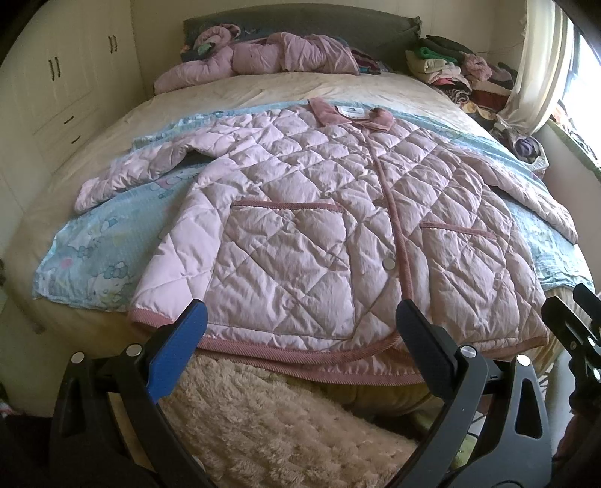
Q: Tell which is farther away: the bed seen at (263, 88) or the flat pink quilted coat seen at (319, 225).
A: the bed
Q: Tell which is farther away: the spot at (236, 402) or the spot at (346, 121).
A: the spot at (346, 121)
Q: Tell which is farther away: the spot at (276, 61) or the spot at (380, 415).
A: the spot at (276, 61)
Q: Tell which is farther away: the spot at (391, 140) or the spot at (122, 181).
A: the spot at (391, 140)
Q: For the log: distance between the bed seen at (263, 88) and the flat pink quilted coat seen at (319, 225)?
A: approx. 93.5 cm
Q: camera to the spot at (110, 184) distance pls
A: approx. 35.7 cm
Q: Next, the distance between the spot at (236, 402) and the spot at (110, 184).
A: approx. 47.5 cm
